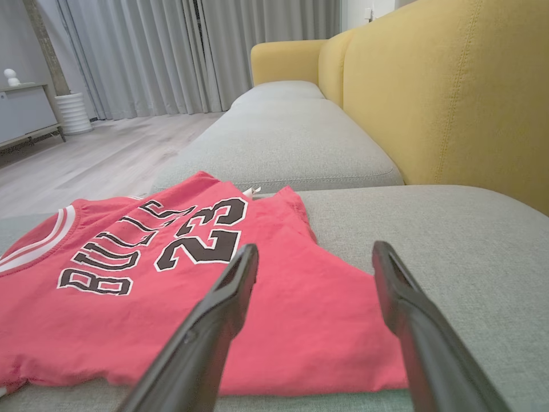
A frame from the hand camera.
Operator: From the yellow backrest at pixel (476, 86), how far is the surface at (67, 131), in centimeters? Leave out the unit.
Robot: 346.5
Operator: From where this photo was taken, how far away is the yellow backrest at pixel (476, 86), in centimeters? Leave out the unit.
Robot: 44.1
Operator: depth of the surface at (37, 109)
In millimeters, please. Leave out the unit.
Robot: 2495
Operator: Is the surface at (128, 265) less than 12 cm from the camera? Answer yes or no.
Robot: No.
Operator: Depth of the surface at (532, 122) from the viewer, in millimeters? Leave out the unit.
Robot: 448
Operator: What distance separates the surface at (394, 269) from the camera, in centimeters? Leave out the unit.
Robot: 9.0
